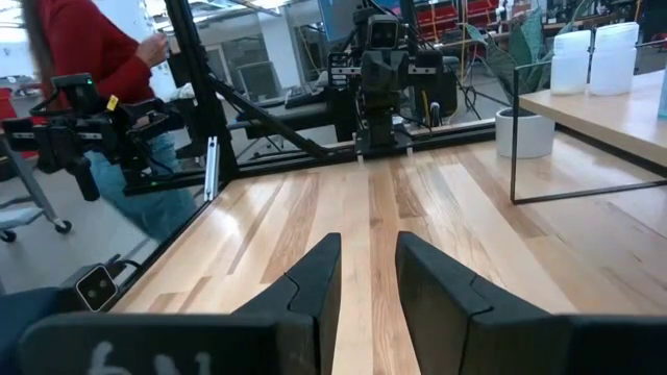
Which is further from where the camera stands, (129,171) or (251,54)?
(251,54)

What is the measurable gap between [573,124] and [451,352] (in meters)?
0.316

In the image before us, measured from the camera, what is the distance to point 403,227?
1.511 feet

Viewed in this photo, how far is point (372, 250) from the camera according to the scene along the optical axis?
1.390 feet

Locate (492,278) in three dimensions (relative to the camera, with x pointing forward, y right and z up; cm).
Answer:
(33.8, 15.4, -8.8)

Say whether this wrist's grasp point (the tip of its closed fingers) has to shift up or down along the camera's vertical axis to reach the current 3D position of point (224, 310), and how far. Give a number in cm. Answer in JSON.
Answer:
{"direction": "down", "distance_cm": 11.2}

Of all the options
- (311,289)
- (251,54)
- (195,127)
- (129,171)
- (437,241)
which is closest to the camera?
(311,289)

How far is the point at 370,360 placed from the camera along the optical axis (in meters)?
0.277

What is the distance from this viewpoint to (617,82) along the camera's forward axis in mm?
332

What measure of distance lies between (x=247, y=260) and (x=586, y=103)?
425mm

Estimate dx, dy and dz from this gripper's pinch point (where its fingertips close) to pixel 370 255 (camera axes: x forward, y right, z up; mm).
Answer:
(305, 28, -61)

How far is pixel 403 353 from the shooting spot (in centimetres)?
27.8

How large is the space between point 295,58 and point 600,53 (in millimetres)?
3700

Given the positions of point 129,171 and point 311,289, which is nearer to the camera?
point 311,289

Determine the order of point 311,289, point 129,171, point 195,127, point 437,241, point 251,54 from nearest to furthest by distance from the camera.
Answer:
point 311,289
point 437,241
point 195,127
point 129,171
point 251,54

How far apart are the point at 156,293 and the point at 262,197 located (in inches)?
11.04

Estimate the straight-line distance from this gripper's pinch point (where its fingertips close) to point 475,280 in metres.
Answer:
0.041

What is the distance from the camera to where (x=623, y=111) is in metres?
0.283

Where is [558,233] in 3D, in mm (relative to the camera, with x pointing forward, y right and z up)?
(384, 251, -49)

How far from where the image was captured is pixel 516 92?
401 mm

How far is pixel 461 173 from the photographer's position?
59.4 cm

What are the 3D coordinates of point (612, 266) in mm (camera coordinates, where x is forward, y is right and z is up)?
(324, 265, -73)

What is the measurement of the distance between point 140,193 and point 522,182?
0.836 m

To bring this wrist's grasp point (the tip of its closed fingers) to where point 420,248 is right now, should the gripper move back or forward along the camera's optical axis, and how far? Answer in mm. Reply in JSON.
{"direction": "back", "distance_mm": 17}

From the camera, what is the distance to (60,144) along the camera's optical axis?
0.654 m

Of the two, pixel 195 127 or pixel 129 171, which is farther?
pixel 129 171

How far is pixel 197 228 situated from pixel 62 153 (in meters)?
0.337
